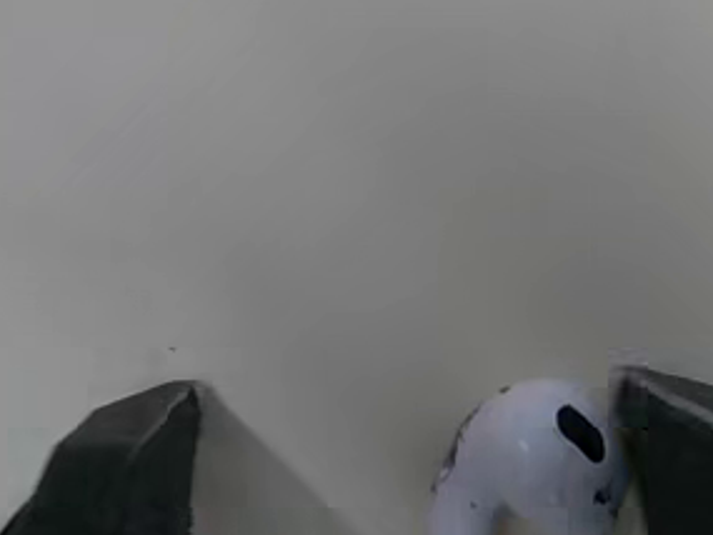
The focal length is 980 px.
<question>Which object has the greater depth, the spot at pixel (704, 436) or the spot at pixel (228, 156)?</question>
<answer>the spot at pixel (228, 156)</answer>
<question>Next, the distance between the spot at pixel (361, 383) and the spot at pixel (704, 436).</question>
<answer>around 1.5 inches</answer>
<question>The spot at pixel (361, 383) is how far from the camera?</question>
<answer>around 4.1 inches</answer>
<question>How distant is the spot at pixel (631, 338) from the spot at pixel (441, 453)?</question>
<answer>around 0.9 inches</answer>
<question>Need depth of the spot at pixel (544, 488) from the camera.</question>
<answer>around 3.7 inches</answer>
